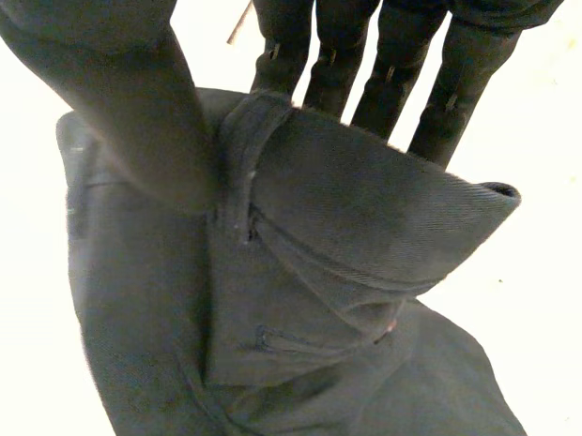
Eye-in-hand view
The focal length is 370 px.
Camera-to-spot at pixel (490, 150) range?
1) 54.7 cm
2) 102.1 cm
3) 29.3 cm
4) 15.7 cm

1

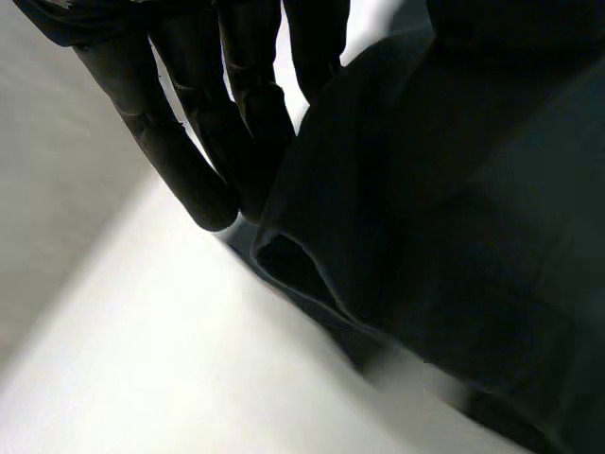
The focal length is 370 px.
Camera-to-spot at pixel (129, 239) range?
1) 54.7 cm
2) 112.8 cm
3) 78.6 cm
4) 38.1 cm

1

